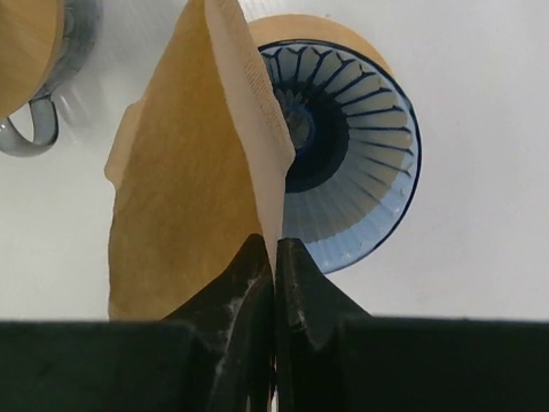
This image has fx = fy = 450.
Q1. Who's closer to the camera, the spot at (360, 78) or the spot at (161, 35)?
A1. Of the spot at (360, 78) and the spot at (161, 35), the camera is closer to the spot at (360, 78).

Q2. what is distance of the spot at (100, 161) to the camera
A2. The distance from the camera to the spot at (100, 161) is 0.314 m.

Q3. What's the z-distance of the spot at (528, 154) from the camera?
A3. The estimated depth of the spot at (528, 154) from the camera is 0.353 m.

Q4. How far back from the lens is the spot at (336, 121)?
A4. The camera is separated from the spot at (336, 121) by 0.228 m.

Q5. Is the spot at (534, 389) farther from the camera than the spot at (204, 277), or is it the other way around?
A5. Comparing the spot at (204, 277) and the spot at (534, 389), the more distant object is the spot at (204, 277).

